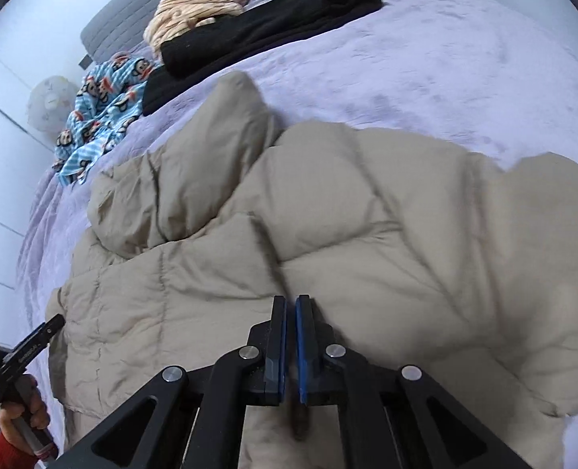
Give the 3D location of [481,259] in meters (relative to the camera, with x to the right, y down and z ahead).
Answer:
(0.093, 0.011, 0.093)

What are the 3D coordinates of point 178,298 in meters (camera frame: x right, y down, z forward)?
(-0.076, 0.044, 0.155)

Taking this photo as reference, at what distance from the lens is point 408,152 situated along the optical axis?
134mm

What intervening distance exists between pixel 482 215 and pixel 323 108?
17.0 cm

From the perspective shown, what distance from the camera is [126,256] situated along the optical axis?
200 millimetres

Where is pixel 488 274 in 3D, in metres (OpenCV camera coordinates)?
(0.094, 0.018, 0.088)

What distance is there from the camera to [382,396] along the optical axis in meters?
0.06

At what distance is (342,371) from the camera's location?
2.65 inches

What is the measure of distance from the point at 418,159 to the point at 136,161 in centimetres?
27.7

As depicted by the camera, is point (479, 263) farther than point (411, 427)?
Yes

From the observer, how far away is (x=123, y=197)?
0.19 m

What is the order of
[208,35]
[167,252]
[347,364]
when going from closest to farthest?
[347,364]
[167,252]
[208,35]

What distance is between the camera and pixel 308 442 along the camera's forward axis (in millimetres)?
91

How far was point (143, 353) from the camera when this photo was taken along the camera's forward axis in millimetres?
140

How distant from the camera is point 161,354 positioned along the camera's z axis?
0.14 m

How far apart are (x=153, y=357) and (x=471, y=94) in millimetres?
337

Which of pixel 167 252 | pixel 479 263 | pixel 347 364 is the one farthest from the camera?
pixel 167 252

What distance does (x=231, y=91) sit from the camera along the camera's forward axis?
155mm

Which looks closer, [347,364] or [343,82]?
[347,364]

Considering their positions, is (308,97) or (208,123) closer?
(208,123)

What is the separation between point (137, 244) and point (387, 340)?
203 millimetres

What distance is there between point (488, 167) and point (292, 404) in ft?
0.56

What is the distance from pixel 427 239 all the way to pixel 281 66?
0.28 metres
